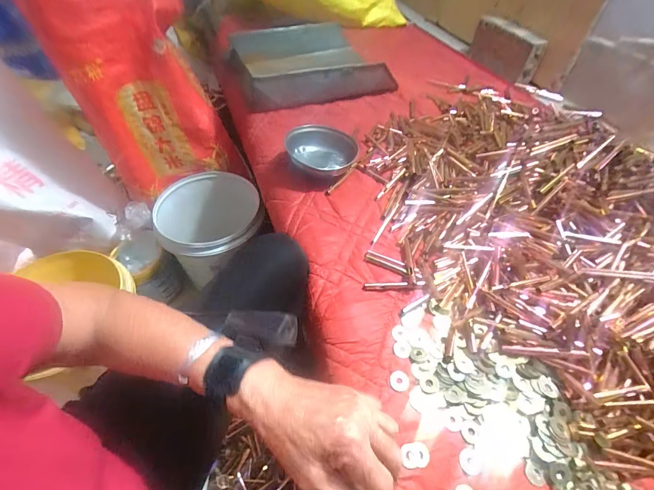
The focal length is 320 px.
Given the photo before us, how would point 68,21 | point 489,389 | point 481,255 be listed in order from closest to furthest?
1. point 489,389
2. point 481,255
3. point 68,21

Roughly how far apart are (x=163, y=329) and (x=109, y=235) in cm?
76.3

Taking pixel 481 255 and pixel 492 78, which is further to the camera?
pixel 492 78

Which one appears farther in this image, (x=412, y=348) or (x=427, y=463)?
(x=412, y=348)

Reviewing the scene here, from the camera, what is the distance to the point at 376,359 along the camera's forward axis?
410 mm

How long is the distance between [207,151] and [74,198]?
378 millimetres

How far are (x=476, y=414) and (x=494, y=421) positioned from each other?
0.020 metres

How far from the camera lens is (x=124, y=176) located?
2.924 feet

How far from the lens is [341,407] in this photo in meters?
0.259

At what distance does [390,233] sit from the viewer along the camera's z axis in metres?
0.546

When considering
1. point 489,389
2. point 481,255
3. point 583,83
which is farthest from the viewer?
point 583,83

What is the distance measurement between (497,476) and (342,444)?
0.216 meters

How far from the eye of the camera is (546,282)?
44.8 centimetres

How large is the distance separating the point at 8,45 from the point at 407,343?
6.883 ft

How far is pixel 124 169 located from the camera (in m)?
0.883

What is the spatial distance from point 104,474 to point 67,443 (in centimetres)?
4.7

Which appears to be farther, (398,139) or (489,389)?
(398,139)

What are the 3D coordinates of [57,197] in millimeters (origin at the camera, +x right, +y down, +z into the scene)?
(-712, -125, 845)

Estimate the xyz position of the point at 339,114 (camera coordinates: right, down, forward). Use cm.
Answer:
(3.5, -36.2, 88.7)

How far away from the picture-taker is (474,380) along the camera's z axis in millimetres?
385

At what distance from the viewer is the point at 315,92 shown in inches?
32.54

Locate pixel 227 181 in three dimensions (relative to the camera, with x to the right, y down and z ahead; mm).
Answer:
(-295, -189, 945)

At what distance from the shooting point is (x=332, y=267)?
0.494m
